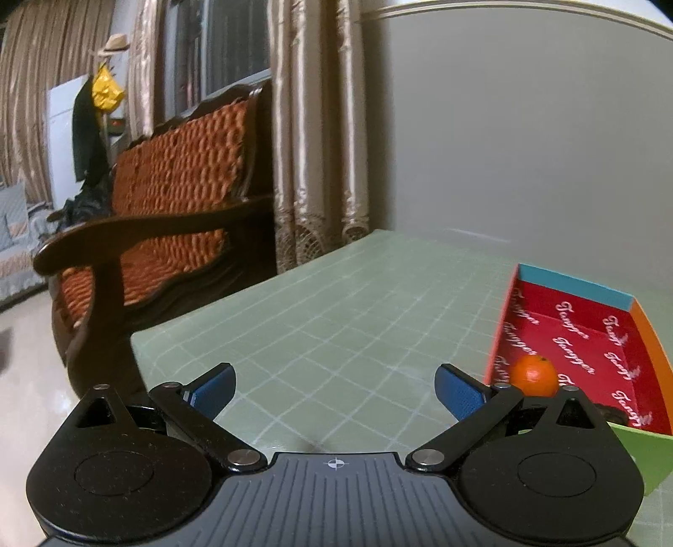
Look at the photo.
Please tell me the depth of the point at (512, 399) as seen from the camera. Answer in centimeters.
8.2 centimeters
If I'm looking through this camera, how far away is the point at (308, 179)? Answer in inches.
25.0 inches
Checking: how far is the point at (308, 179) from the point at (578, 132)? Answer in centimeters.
56.0 centimeters
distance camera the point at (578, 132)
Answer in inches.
15.5 inches
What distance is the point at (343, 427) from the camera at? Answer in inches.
8.0 inches
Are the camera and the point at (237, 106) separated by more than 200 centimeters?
no
